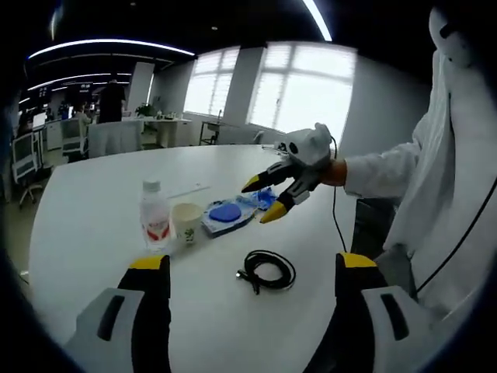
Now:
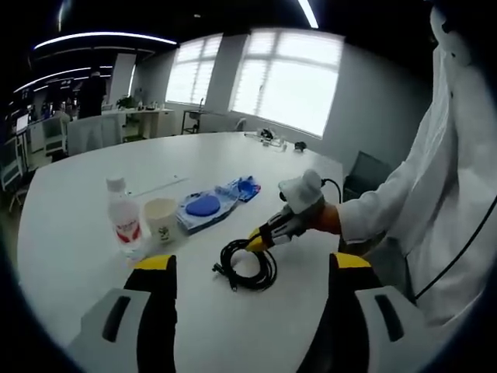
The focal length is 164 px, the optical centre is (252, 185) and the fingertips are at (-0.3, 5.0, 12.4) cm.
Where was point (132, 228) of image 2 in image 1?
[163, 226]
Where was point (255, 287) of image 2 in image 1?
[276, 290]
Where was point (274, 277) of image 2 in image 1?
[292, 281]
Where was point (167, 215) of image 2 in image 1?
[194, 218]
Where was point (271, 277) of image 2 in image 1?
[290, 281]
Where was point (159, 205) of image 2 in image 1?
[186, 209]
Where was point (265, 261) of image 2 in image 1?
[283, 266]
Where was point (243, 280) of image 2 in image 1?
[264, 284]
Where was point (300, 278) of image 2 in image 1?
[316, 283]
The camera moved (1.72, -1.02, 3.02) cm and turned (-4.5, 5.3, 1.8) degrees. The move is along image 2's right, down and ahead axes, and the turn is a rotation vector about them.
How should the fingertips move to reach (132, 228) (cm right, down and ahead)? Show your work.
In image 1: (163, 226)
Lens distortion: too large to triangulate
Estimated depth ≈ 21.0 cm
Right of the camera ≈ -19.9 cm
Down from the camera ≈ 7.1 cm
Offset = (right, down, depth) - fingertips = (-19.9, 7.1, 21.0) - (-0.3, 5.0, 12.4) = (-19.6, 2.1, 8.6) cm
If I closed now, would that point be between the fingertips? no
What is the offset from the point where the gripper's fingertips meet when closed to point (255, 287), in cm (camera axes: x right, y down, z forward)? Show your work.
In image 1: (276, 290)
Lens distortion: large, but it has little effect on this depth
Without the rotation = (276, 290) rotated by (4.5, -5.3, -1.8) degrees = (263, 271)
Parallax in y = 271 - 287 = -16 px
Pixels from centre = 271 - 185 = 86 px
Depth = (focal length × move down - pixels from centre × move ahead) / parallax = (164 × (-1.02) - 86 × 3.02) / (-16) = (-167.28 - 259.72) / (-16) = -427 / (-16) = 26.7 cm
Right of the camera ≈ 0.6 cm
Down from the camera ≈ 19.3 cm
Offset = (right, down, depth) - fingertips = (0.6, 19.3, 26.7) - (-0.3, 5.0, 12.4) = (0.9, 14.3, 14.3) cm
If I closed now, would that point be between the fingertips? no
